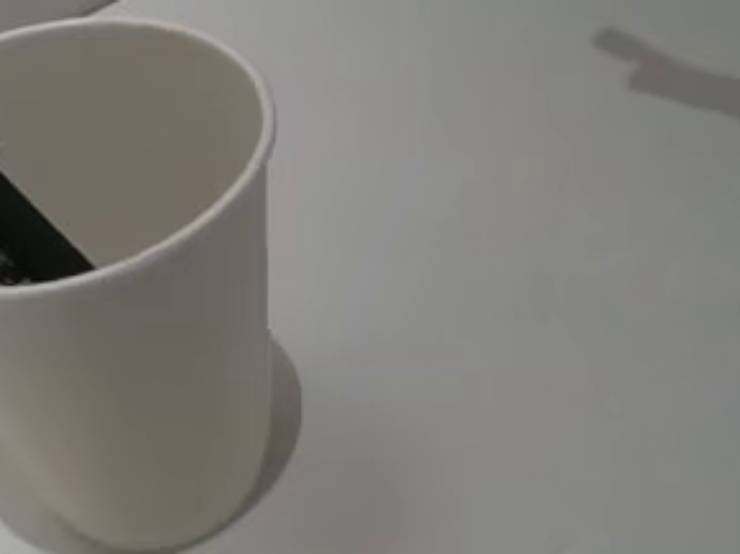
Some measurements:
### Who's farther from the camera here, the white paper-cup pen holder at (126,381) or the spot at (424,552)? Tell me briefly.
The spot at (424,552).

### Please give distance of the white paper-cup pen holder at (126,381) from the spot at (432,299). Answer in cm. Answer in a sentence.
It comes to 13.1 cm.

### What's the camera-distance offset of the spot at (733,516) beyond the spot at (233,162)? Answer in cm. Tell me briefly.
3.4 cm behind.

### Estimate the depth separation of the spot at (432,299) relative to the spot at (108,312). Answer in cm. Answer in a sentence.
The spot at (432,299) is 12.9 cm farther back.

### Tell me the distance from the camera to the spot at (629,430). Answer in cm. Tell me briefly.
27.6 cm, roughly.

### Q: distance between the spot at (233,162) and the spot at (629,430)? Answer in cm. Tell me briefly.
Approximately 13.1 cm.

